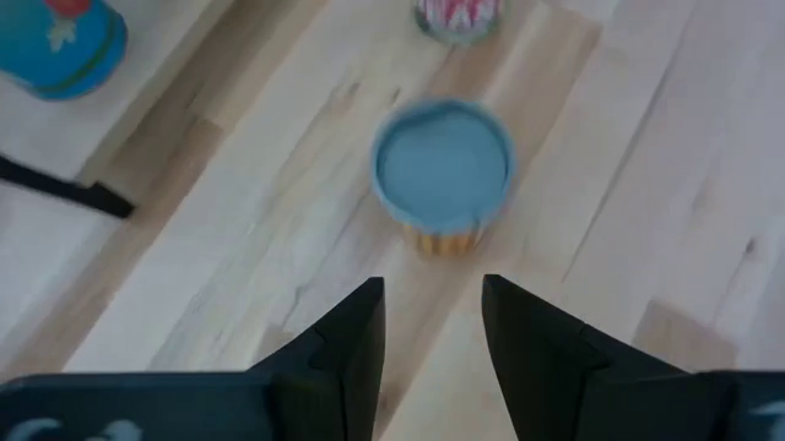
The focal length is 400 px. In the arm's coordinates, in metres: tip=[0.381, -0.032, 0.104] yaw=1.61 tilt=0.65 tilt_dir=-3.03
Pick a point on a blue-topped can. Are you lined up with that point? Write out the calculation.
Blue-topped can: at (64, 36)
Where the gripper would land if lowered straight down: (426, 319)
Error right in the picture ≈ -0.175 m
Error up in the picture ≈ 0.130 m
Picture right, in the arm's axes = (cos(yaw), sin(yaw)) = (cos(1.61), sin(1.61)) = (-0.039, 0.999)
Picture up, in the arm's axes = (-sin(yaw), cos(yaw)) = (-0.999, -0.039)
Move = error right × picture right + error up × picture up = -0.175 × (-0.039, 0.999) + 0.130 × (-0.999, -0.039) = (-0.123, -0.180) m
Target = tip + move = (0.381, -0.032) + (-0.123, -0.180) = (0.258, -0.212) m
Distance to move = √((-0.123)² + (-0.180)²) = 0.218 m
Lined up (within 0.02 m)? 0.218 ≥ 0.02, so no
